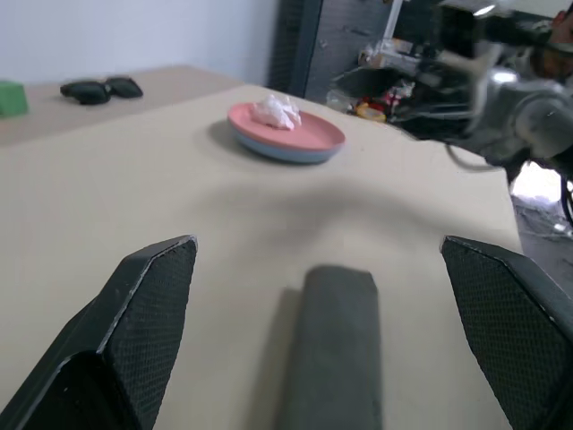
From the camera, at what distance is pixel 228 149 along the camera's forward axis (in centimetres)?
50.9

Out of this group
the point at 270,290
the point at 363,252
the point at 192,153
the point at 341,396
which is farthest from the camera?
the point at 192,153

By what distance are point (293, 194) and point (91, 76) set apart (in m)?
0.528

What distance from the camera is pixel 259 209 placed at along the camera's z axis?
1.272 ft

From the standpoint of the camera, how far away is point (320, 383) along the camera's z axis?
0.192 meters

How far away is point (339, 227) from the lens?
15.22 inches

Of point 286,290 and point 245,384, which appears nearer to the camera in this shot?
point 245,384

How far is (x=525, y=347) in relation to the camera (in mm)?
66

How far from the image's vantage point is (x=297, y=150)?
0.479 meters

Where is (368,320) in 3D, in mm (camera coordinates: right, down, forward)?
(55, 69, 236)

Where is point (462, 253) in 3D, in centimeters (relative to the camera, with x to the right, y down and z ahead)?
(4.5, 1.0, 9.0)

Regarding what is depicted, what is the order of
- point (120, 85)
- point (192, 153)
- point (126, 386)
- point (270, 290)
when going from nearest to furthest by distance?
point (126, 386) < point (270, 290) < point (192, 153) < point (120, 85)

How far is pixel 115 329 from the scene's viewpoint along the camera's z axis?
0.193 ft

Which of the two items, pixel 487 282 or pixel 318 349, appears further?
pixel 318 349

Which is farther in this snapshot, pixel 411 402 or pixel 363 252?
pixel 363 252

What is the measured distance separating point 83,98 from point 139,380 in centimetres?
60.9

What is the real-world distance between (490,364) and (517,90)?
31.9cm

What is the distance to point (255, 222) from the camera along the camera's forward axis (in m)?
0.364

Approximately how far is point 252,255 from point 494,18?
0.890ft

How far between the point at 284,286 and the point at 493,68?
260 millimetres

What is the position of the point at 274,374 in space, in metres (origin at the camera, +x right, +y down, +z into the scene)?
(-0.007, 0.102, 0.226)

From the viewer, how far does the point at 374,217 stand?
42.0 cm
